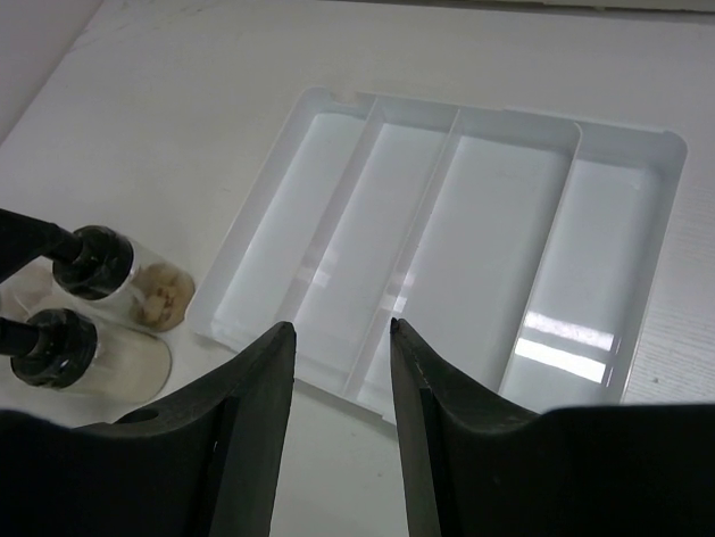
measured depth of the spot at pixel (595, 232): 34.5 centimetres
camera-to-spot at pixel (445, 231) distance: 38.0 centimetres
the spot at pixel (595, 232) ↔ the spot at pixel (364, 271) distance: 18.5 centimetres
